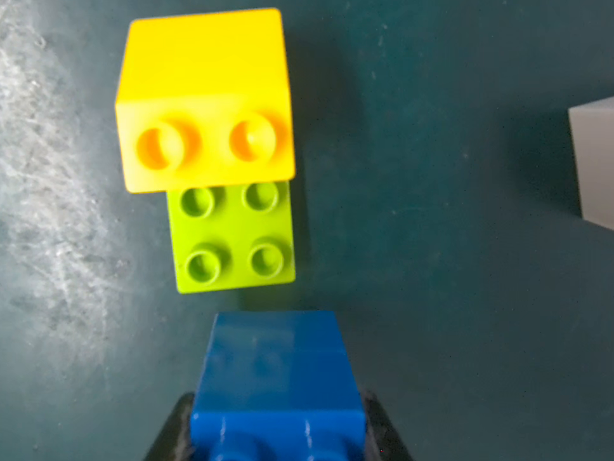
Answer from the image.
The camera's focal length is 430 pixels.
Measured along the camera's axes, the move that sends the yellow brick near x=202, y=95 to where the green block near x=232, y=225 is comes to 0.4 centimetres to the right, 2.4 centimetres down and 2.7 centimetres forward.
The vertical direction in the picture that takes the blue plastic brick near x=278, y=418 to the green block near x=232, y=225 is up.
